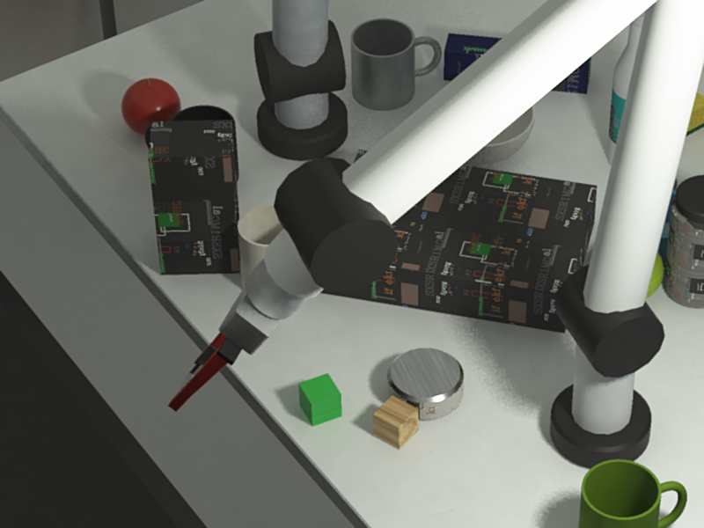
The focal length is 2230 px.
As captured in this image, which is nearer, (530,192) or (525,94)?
(525,94)

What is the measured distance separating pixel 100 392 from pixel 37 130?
100.5 cm

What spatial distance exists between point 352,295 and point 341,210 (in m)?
0.684

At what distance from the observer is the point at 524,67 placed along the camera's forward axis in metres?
1.955

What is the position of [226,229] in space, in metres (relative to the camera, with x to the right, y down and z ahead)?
(-0.146, -0.040, 2.592)

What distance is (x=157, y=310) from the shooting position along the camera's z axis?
391.3 cm

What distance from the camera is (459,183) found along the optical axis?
265.7 centimetres

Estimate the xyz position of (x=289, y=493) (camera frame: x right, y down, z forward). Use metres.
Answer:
(-0.102, 0.371, 3.596)

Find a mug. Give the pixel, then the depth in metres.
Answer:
(626, 497), 2.315 metres

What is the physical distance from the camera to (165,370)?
380.5cm

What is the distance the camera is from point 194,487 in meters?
3.610

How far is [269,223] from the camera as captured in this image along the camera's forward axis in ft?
8.582

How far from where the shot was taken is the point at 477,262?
100.61 inches

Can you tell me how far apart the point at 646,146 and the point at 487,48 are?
2.494ft

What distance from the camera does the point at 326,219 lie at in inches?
75.65

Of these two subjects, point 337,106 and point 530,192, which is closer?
point 530,192

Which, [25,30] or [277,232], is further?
[25,30]

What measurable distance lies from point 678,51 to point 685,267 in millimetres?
524
